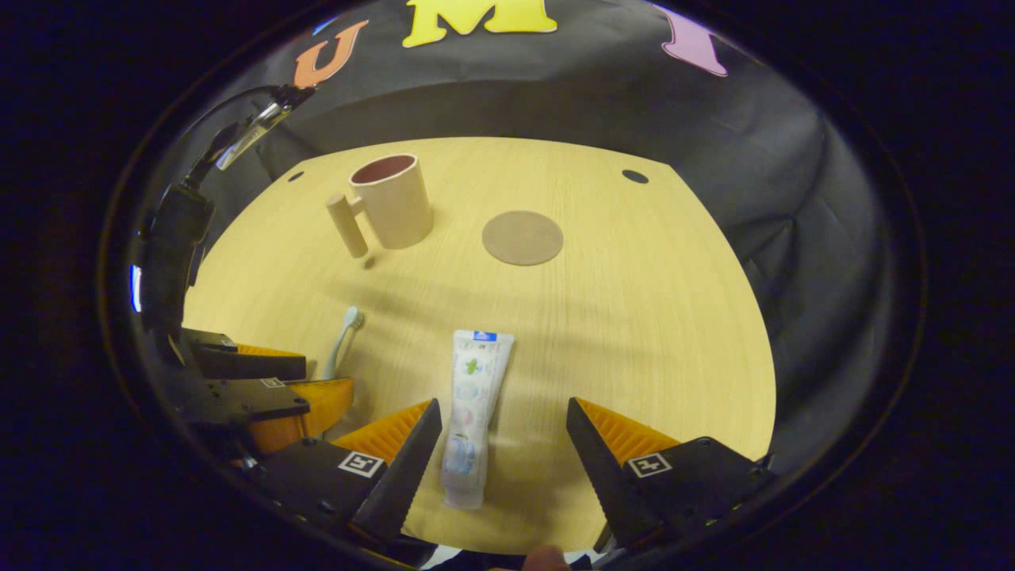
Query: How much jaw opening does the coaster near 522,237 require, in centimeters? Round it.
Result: 10
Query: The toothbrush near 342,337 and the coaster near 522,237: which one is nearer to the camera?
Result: toothbrush
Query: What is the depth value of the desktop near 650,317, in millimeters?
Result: 230
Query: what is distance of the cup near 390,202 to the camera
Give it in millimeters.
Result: 225
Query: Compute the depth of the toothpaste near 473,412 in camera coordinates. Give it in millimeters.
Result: 163
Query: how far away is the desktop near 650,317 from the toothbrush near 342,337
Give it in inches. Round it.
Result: 12
